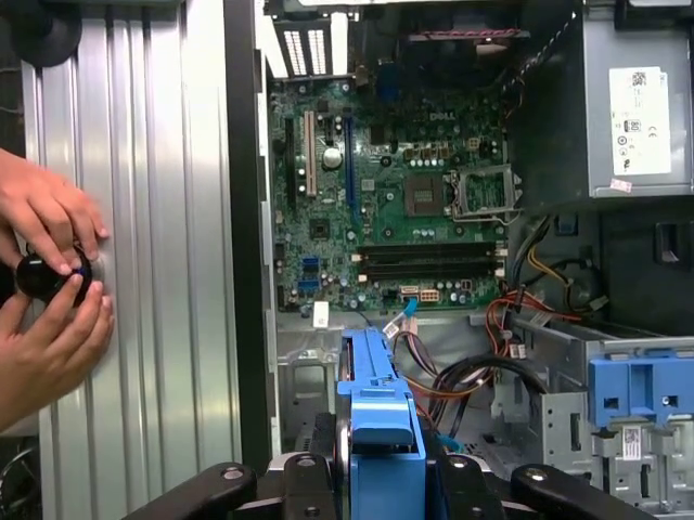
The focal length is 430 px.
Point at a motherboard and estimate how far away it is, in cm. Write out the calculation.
Pixel: (396, 192)
Endpoints: (393, 102), (393, 309)
Apparent size = 309 - 102 = 207 px
Physical size ~ 21.7 cm
Distance from the camera = focal length * physical size / apparent size = 430 * 21.7 / 207 = 45.1 cm
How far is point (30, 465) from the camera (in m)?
1.187
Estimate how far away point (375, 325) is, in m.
0.456
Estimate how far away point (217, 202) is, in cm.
46.8
